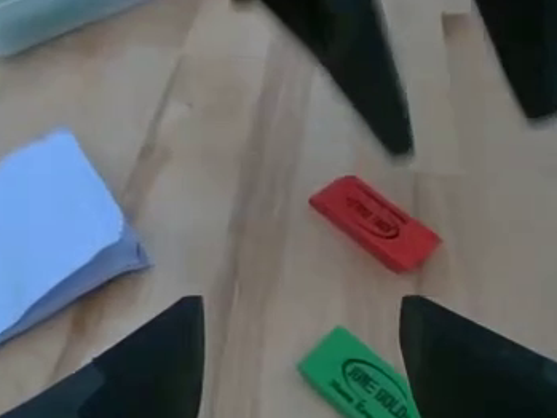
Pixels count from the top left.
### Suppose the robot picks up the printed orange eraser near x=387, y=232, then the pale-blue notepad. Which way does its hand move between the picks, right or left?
left

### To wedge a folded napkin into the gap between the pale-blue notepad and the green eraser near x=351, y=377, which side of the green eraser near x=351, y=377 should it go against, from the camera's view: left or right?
left

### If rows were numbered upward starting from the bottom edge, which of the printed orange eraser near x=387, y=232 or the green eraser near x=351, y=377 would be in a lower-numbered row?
the green eraser

